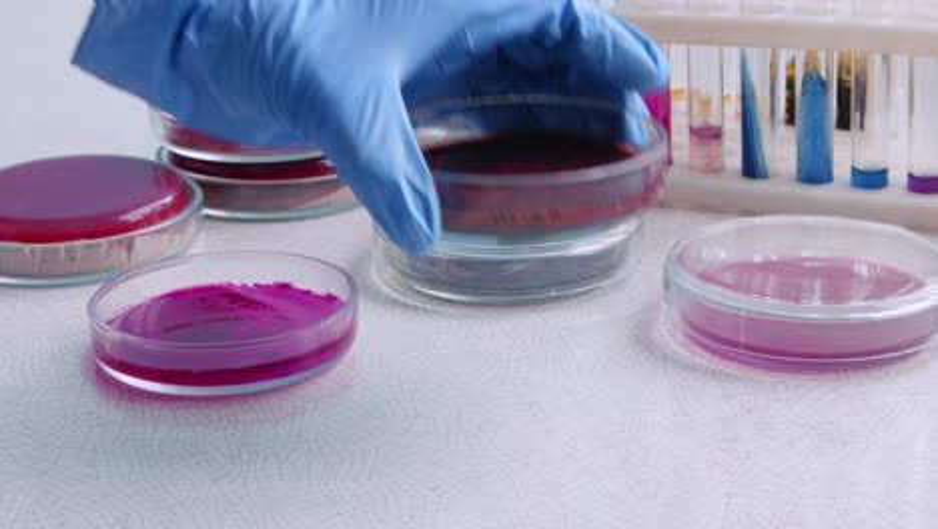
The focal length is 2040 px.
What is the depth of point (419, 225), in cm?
82.3
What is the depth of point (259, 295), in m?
0.90
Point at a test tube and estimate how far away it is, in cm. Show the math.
Pixel: (870, 121)
Endpoints: (870, 187), (872, 53)
Apparent span = √((872 − 870)² + (187 − 53)²) = 134 px
Actual span ≈ 6.5 cm
Distance = focal length × actual span / apparent span = 2040 × 6.5 / 134 = 99.0 cm
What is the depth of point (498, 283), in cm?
91.4
